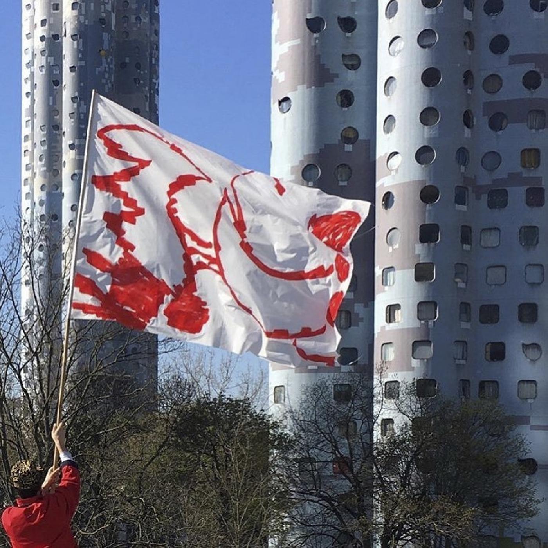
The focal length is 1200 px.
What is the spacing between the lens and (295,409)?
202ft

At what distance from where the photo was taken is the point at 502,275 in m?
59.5

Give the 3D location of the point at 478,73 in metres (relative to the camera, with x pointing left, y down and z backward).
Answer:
(-10.38, -10.16, -61.09)

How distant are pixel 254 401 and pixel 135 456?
26896mm

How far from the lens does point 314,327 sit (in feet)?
36.0

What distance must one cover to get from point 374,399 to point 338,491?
4.82 meters

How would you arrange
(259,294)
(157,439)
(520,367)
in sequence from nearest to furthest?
(259,294) < (157,439) < (520,367)

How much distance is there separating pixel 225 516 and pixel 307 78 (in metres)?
26.5

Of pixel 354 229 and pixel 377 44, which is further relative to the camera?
pixel 377 44

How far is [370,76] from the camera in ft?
213

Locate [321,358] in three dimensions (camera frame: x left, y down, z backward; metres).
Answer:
(-0.43, 0.76, -10.83)

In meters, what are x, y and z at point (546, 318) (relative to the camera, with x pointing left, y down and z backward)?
(-13.17, 2.16, -58.16)

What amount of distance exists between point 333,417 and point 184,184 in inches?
1876

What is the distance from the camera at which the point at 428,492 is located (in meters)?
52.3

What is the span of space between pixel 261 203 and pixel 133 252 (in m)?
1.29

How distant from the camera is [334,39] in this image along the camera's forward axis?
64938mm

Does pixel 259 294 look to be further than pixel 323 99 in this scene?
No

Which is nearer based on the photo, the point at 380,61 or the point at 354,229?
the point at 354,229

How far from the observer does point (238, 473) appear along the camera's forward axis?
47.2 meters

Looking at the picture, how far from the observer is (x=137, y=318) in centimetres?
1119

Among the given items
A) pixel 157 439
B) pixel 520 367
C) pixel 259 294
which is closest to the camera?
pixel 259 294

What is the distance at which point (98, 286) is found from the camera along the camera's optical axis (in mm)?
10961

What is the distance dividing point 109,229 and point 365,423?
50.7 m
